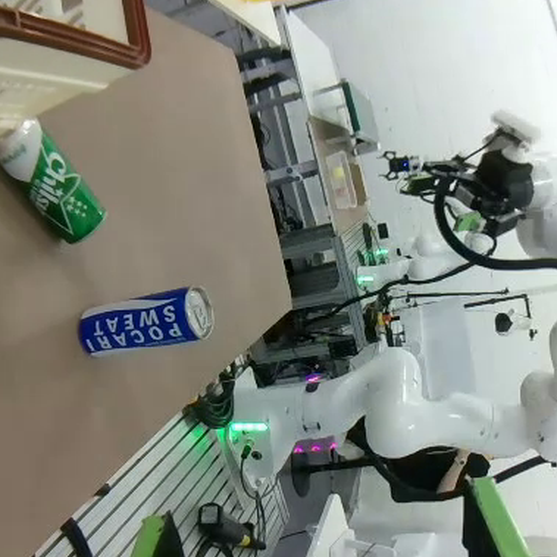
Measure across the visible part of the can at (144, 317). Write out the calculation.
Physical size ≈ 5.1 cm
Edges: (141, 297), (149, 345)
Size in the image = √((149 − 141)² + (345 − 297)²) = 49 px
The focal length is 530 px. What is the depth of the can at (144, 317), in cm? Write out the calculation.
Distance = focal length × physical size ÷ size in the image = 530 × 5.1 ÷ 49 = 55.2 cm
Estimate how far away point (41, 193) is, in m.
0.465
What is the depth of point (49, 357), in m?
0.519
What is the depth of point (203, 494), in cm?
96.8
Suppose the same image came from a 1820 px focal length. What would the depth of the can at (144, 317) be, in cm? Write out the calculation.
Distance = focal length × physical size ÷ size in the image = 1820 × 5.1 ÷ 49 = 189.4 cm
